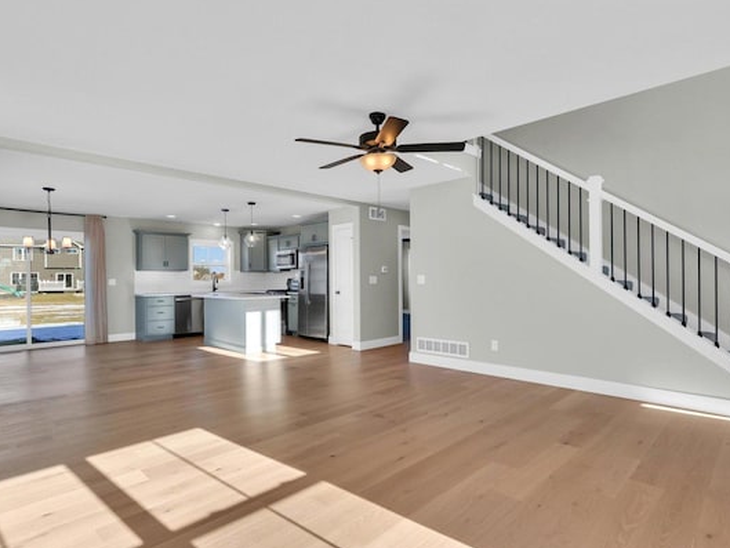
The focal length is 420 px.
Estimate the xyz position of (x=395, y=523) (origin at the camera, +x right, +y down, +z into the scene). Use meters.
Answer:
(0.15, 1.26, 2.14)

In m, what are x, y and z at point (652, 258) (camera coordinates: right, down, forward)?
(3.34, -0.18, 4.90)

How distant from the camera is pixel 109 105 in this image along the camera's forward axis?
124 inches

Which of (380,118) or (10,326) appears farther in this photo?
(10,326)

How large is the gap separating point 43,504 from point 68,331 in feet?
28.3

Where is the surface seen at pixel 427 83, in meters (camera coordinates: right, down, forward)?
(0.43, -1.32, 2.88)

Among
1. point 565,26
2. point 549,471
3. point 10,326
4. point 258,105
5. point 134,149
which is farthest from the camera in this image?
point 10,326

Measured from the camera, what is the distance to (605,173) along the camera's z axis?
5.40 meters

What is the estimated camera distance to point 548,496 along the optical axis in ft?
7.90

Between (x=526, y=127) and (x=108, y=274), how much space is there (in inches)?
319

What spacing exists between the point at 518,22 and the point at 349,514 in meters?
2.75

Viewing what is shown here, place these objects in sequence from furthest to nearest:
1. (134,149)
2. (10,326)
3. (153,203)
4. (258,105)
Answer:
1. (10,326)
2. (153,203)
3. (134,149)
4. (258,105)

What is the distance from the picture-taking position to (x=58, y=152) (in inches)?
161

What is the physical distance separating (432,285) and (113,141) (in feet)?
13.6

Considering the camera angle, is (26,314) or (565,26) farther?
(26,314)

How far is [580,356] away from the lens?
4.63 meters

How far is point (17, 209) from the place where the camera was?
7.41 m

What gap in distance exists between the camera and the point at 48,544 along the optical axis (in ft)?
6.50

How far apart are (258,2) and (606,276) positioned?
4242mm

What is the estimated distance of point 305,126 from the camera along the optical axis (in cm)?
363

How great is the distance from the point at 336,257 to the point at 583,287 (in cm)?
437

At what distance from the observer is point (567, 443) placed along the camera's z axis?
3.15 meters

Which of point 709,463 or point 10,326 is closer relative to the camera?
point 709,463
